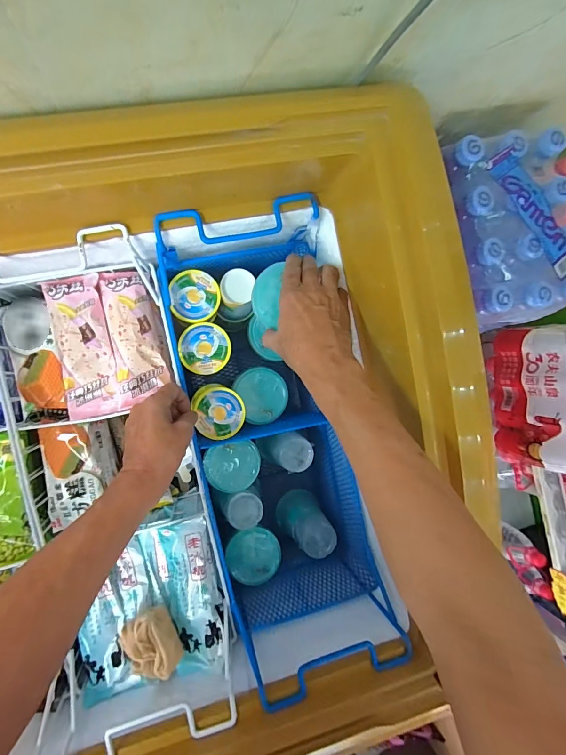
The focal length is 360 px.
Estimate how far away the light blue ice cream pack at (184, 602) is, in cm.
48.8
